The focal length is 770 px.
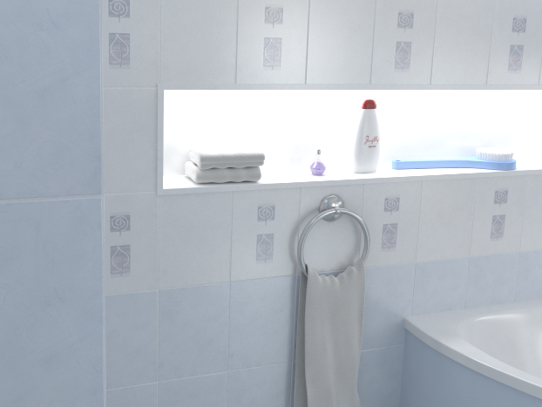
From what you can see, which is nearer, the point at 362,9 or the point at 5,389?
the point at 5,389

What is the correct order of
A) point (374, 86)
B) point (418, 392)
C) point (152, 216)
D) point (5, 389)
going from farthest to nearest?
point (418, 392) > point (374, 86) > point (152, 216) > point (5, 389)

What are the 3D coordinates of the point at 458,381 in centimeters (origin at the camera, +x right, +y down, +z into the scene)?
(66, 63, 273)

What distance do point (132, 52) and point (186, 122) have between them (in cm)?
39

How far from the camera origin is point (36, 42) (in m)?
0.88

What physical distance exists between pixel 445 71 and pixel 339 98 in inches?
15.7

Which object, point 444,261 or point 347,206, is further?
point 444,261

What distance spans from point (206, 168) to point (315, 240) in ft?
1.62

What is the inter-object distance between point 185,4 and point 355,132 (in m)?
0.81

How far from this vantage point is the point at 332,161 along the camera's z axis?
2937 mm

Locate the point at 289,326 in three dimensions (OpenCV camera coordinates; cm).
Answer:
(7, 44, 280)

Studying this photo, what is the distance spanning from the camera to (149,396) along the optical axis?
2.64 metres

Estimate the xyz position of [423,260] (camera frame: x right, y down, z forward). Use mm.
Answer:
(585, 217, 2976)

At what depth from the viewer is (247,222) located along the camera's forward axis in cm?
264

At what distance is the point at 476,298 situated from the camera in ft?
10.3

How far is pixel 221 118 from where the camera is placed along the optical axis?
2.72m

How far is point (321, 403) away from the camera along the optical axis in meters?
2.82

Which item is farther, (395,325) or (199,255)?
(395,325)

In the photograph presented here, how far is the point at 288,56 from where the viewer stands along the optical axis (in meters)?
2.56

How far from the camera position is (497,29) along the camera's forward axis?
113 inches

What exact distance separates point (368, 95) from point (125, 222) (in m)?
1.07

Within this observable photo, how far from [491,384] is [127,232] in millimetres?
1317

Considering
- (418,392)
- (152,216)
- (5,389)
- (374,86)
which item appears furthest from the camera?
(418,392)
